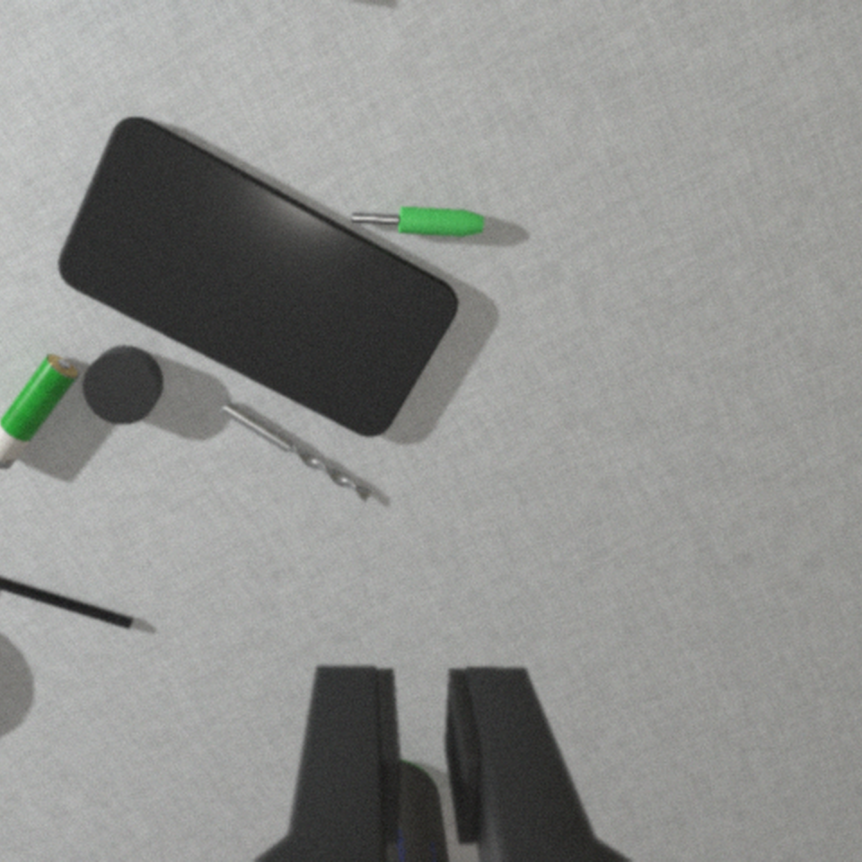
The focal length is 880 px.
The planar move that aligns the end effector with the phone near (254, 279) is 4.5 centimeters to the left and 1.2 centimeters up.
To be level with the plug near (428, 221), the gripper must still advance 22.6 centimeters.
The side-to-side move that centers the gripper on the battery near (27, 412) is 13.4 centimeters to the left.
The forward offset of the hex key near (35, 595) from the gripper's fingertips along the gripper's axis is 22.4 centimeters.
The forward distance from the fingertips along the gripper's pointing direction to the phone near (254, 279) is 22.6 centimeters.
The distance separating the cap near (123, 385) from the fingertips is 24.1 centimeters.
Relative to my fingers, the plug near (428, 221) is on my right.
